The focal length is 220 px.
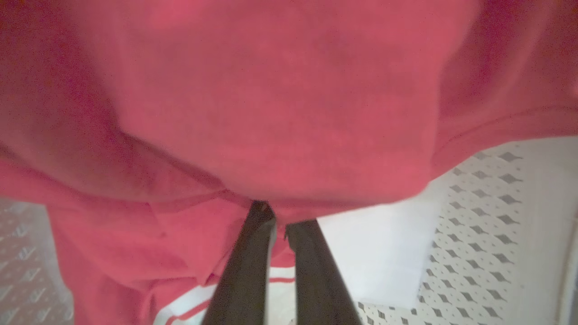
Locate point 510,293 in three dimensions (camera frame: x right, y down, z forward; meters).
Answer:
(0.141, 0.088, 0.129)

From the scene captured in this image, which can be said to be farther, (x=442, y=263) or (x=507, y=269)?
(x=442, y=263)

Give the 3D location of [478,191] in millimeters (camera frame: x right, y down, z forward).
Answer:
(127, 25, 142)

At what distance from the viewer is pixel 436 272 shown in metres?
0.177

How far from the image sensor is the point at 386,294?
208mm

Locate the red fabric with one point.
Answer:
[271,113]

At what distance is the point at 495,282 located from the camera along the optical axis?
0.448 feet

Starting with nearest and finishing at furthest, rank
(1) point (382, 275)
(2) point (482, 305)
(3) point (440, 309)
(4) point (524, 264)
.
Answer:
(4) point (524, 264), (2) point (482, 305), (3) point (440, 309), (1) point (382, 275)

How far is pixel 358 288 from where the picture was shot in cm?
20.4

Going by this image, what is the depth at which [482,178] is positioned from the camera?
138mm

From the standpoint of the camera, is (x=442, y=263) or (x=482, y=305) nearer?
(x=482, y=305)

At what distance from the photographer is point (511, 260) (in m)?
0.128

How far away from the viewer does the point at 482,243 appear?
0.474 ft

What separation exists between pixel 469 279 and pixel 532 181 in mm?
85

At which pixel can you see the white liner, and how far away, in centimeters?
[379, 253], 19.7 centimeters

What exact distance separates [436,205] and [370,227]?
0.054m

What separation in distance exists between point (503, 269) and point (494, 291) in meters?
0.018

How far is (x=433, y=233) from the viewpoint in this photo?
181mm

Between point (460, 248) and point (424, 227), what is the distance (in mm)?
29
